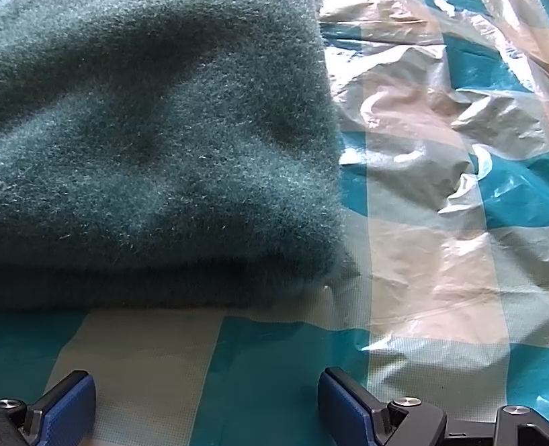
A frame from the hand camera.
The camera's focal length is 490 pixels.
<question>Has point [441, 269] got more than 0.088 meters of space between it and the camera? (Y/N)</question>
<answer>Y</answer>
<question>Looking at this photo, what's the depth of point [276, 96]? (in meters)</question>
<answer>approximately 0.188 meters</answer>
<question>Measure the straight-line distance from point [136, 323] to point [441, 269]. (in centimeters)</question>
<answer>approximately 12.2 centimeters</answer>
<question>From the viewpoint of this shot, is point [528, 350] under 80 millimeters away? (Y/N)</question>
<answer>N</answer>
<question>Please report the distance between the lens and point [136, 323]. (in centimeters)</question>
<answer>approximately 17.7 centimeters</answer>
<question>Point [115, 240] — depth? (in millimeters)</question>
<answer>approximately 162 millimeters</answer>
